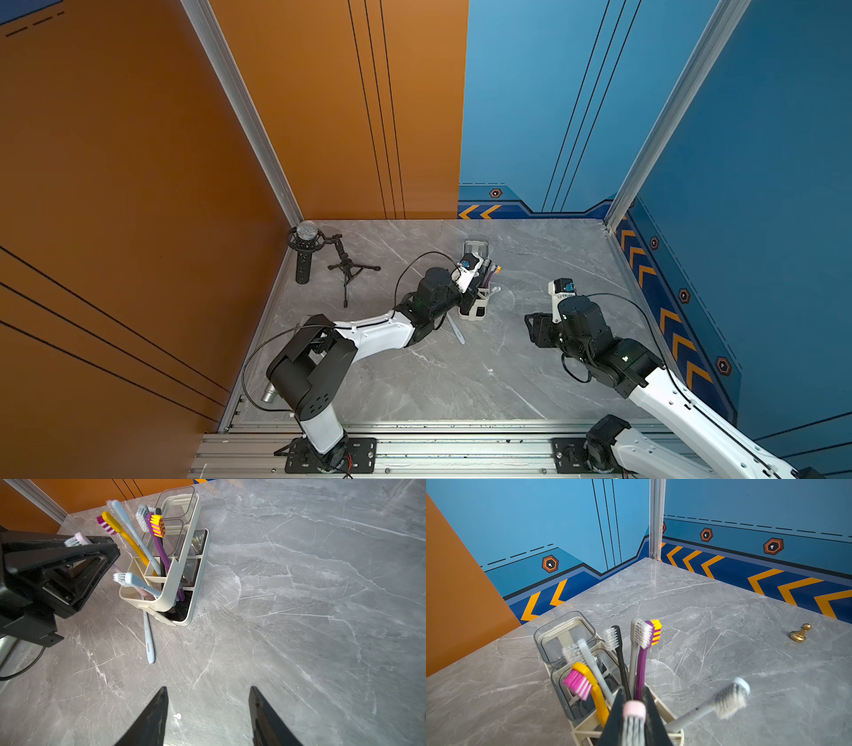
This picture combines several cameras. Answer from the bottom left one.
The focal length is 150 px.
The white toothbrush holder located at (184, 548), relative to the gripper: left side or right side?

left

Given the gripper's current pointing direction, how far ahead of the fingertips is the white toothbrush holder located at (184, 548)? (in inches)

8.2

